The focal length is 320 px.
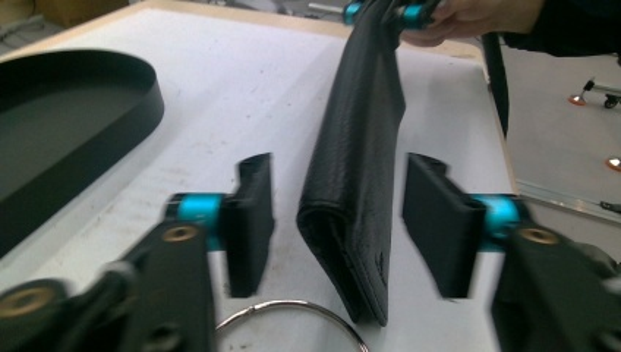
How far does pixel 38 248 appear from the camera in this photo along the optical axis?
0.590 ft

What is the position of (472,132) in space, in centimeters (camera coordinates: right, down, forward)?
(14.9, -3.8, 28.8)

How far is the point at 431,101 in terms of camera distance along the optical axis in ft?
1.065

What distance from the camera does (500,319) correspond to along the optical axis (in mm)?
72

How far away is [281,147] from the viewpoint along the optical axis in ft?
0.846

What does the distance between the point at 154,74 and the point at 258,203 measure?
0.790 feet

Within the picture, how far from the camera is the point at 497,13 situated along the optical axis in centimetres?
29.9

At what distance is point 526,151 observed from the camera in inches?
50.85

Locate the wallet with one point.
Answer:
(359, 169)

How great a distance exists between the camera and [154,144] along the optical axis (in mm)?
252

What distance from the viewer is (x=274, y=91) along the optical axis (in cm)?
32.1

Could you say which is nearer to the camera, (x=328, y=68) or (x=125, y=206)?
(x=125, y=206)

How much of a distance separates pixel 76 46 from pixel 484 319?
0.488m

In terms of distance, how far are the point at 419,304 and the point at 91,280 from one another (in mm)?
175

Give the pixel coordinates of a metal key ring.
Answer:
[293, 323]

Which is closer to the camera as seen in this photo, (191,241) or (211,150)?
(191,241)

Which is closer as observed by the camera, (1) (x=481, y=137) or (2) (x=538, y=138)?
(1) (x=481, y=137)

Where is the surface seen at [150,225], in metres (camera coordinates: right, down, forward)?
(-0.098, 0.031, 0.195)

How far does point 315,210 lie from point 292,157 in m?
0.167
